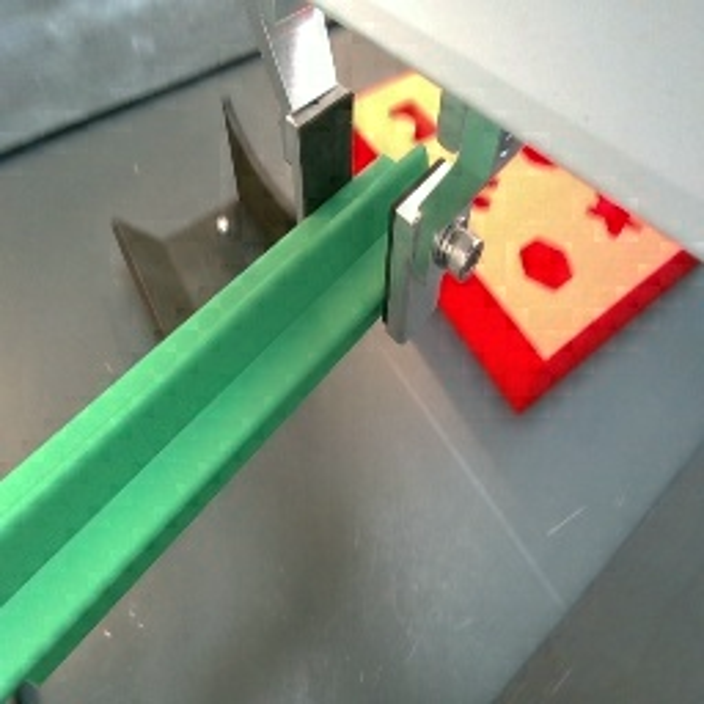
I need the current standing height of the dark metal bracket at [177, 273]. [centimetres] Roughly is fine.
6 cm
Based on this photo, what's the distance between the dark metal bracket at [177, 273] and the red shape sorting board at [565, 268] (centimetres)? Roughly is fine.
28 cm
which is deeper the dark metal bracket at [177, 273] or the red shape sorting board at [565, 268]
the dark metal bracket
